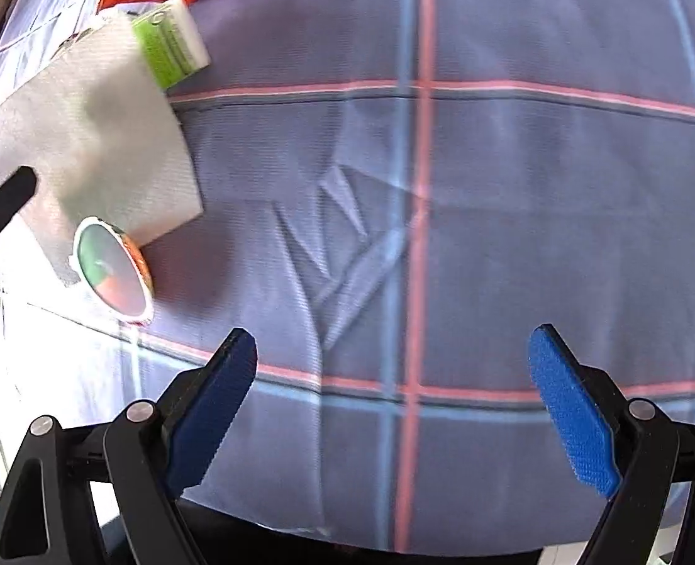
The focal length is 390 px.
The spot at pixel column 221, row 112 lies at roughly 19.9cm from the camera.
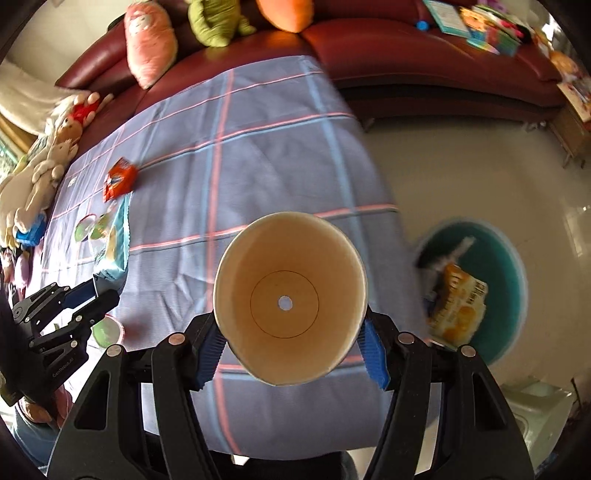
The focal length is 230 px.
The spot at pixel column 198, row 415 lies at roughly 17.7cm from the camera.
